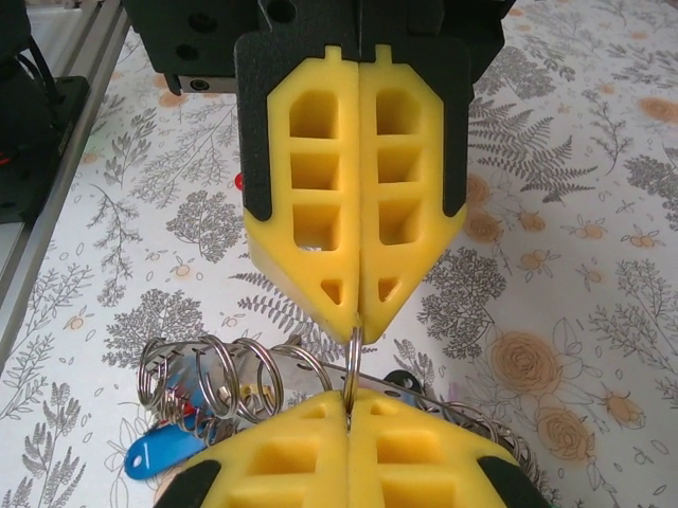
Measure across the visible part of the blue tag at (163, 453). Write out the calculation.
Actual size ≈ 2.0 cm
Edge pixels: (152, 432), (170, 467)
Size in the image = √((170 - 152)² + (467 - 432)²) = 39 px
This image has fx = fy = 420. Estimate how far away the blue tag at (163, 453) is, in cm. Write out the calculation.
Distance from the camera = focal length × actual size / size in the image = 420 × 2.0 / 39 = 21.5 cm
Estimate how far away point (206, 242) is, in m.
0.302
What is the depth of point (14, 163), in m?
0.340
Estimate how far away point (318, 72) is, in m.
0.087
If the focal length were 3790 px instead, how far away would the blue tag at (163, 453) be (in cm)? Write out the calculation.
Distance from the camera = focal length × actual size / size in the image = 3790 × 2.0 / 39 = 194.4 cm
